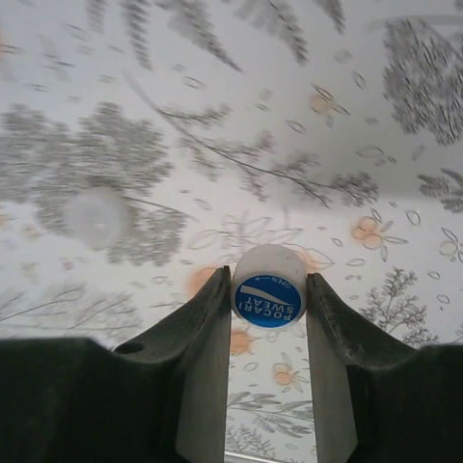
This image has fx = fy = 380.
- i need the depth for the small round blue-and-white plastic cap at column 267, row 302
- 13.1 centimetres.
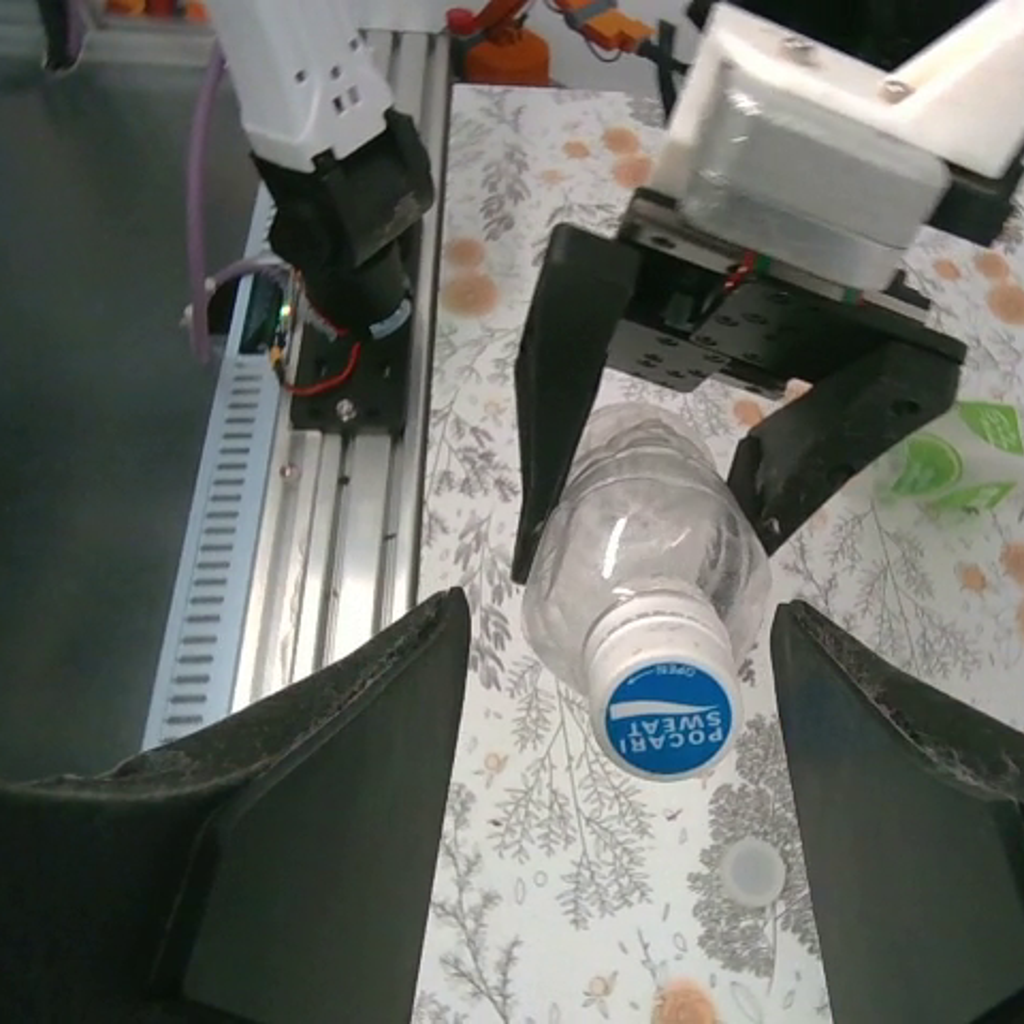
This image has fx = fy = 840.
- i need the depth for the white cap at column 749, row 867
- 42.6 centimetres.
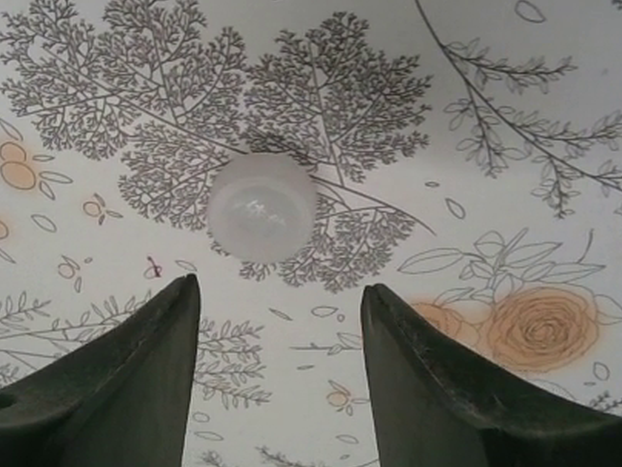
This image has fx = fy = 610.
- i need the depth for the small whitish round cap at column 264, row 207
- 17.6 centimetres.
